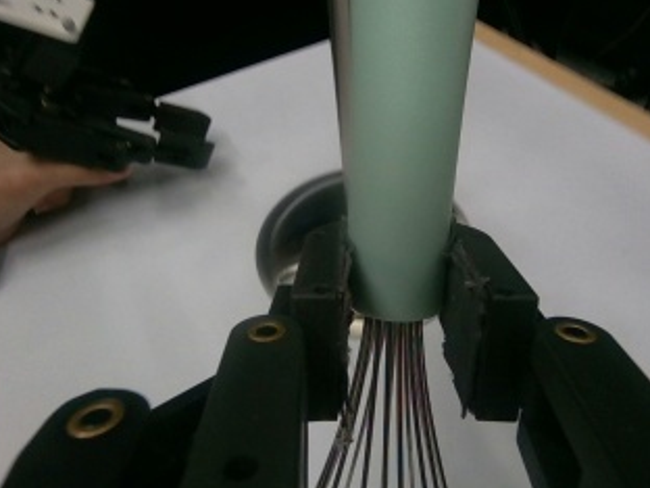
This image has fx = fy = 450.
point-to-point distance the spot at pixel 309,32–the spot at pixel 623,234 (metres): 1.29
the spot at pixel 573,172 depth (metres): 0.33
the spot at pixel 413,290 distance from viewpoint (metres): 0.09
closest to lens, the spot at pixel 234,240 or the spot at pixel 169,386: spot at pixel 169,386
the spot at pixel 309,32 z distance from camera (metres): 1.38
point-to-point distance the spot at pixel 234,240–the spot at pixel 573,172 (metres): 0.26
